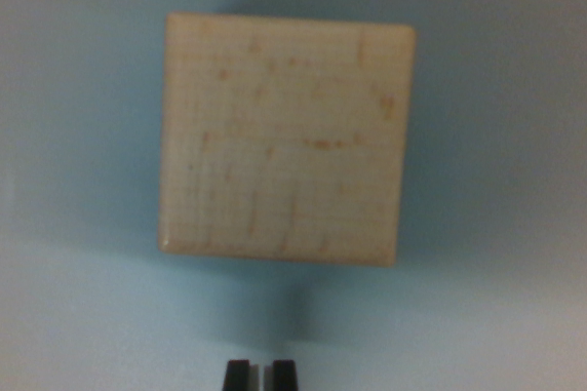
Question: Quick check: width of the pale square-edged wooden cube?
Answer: Side to side, the width of the pale square-edged wooden cube is about 4.4 centimeters.

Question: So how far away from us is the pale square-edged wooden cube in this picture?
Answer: The pale square-edged wooden cube sits 11.3 centimeters from the camera.

